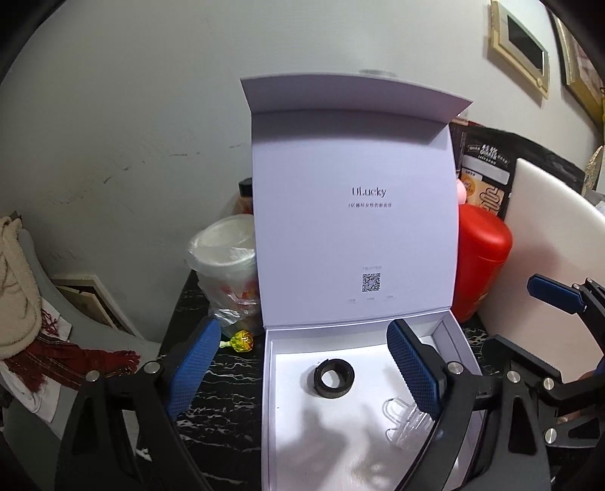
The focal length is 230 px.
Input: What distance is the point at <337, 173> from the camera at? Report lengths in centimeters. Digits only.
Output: 21.0
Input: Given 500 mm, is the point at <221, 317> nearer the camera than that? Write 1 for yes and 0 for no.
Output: 1
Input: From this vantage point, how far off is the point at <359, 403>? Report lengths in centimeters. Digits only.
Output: 21.2
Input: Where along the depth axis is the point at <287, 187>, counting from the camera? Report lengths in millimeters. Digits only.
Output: 212
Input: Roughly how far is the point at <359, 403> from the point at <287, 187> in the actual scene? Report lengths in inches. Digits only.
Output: 9.4
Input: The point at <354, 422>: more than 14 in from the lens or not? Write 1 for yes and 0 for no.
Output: 0
